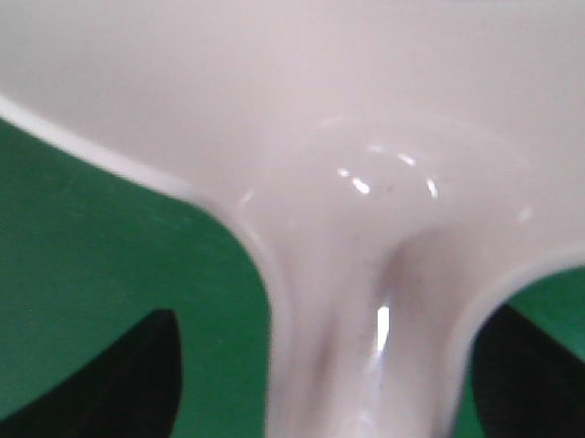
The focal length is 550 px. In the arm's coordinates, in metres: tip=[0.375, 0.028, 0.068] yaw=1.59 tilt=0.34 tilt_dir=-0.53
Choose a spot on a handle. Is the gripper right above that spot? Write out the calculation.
Handle: pixel (362, 387)
Going straight down, the gripper lands at: (328, 342)
Offset right in the picture ≈ 0.009 m
Offset up in the picture ≈ 0.002 m
Picture right, in the arm's axes = (cos(yaw), sin(yaw)) = (cos(1.59), sin(1.59)) = (-0.019, 1.000)
Picture up, in the arm's axes = (-sin(yaw), cos(yaw)) = (-1.000, -0.019)
Move = offset right · picture right + offset up · picture up = 0.009 · (-0.019, 1.000) + 0.002 · (-1.000, -0.019) = (-0.002, 0.009) m
Target = tip + move = (0.375, 0.028) + (-0.002, 0.009) = (0.373, 0.037) m
Distance to move = √((-0.002)² + 0.009²) = 0.009 m
Lined up (within 0.02 m)? 0.009 < 0.02, so yes
